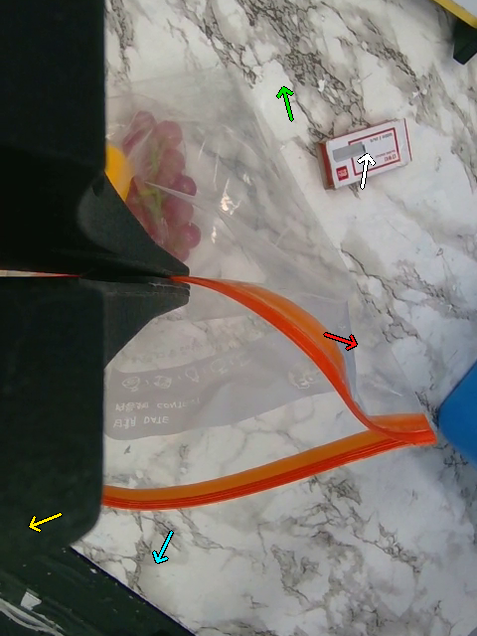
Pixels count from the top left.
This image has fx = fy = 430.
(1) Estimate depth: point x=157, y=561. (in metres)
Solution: 0.393 m
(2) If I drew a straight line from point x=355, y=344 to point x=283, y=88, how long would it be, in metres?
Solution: 0.223 m
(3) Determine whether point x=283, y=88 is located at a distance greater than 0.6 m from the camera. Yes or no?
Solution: No
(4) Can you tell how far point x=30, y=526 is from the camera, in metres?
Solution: 0.031 m
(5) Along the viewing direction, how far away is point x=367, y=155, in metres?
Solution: 0.334 m
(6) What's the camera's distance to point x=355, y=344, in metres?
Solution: 0.395 m
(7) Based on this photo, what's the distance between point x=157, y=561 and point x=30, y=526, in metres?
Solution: 0.420 m
